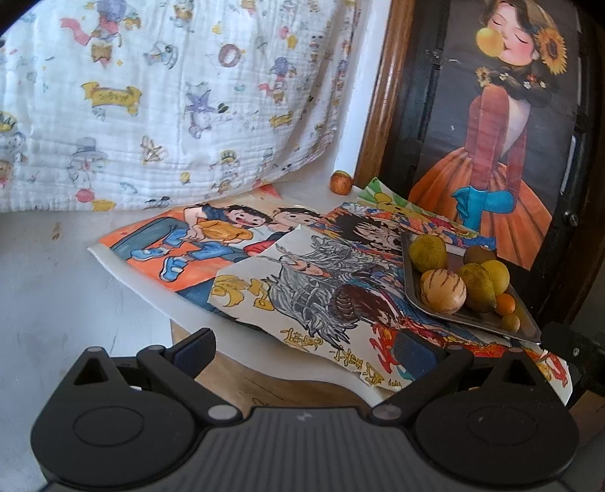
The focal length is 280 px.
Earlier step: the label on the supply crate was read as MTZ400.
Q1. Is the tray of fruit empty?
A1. No, it holds several fruits.

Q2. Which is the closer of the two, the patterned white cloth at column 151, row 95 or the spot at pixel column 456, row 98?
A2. The patterned white cloth at column 151, row 95 is closest.

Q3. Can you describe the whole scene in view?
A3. A metal tray of round fruits in yellow, tan, brown and orange sits on a surface covered with colourful illustrated sheets. A white cloth with playful cartoon prints hangs at the upper left, and a picture of a woman with a sunflower in her hair is on the dark panel at the right. The black jaws of a gripper show along the bottom.

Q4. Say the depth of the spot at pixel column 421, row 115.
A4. That's 85.9 centimeters.

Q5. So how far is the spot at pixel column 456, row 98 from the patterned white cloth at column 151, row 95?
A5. Straight line: 99.1 centimeters.

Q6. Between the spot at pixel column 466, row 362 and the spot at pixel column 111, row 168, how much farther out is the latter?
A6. 15.0 centimeters, approximately.

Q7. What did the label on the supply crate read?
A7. MTZ400

